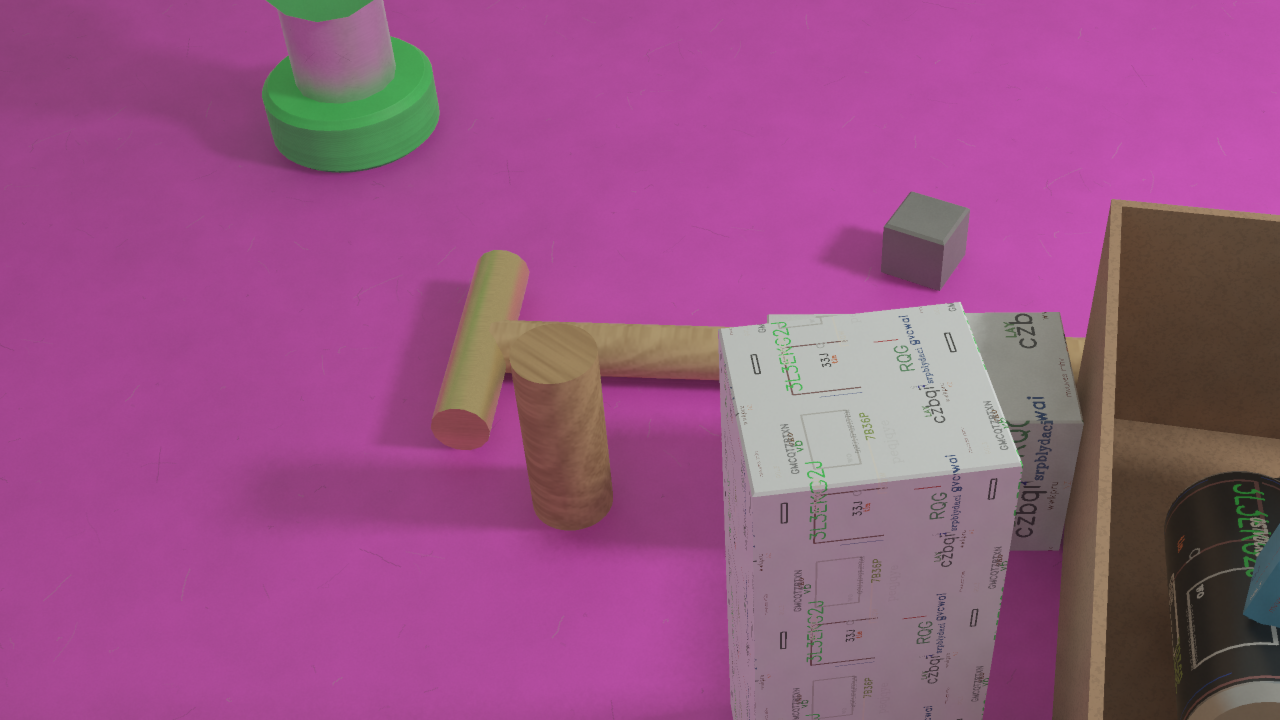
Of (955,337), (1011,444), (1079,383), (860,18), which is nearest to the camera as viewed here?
(1011,444)

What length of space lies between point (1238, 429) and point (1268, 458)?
0.059 ft

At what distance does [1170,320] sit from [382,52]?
0.441m

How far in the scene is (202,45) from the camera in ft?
3.190

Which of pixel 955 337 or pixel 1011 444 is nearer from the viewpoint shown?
pixel 1011 444

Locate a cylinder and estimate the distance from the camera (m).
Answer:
(563,425), 0.622 m

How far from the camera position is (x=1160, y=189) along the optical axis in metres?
0.811

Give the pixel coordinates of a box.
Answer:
(863, 516)

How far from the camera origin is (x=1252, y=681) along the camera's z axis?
0.477 metres

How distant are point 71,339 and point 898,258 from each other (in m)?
0.412

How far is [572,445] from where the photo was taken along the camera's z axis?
63.1 cm

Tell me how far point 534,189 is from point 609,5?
0.627ft

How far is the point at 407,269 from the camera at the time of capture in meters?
0.800

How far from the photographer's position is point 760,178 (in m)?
0.839

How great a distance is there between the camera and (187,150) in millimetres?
890

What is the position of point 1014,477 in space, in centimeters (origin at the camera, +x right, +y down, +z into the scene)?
(10.1, 3.2, 42.0)

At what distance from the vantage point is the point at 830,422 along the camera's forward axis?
432 mm

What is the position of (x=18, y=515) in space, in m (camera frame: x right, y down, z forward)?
(-0.276, 0.069, 0.692)
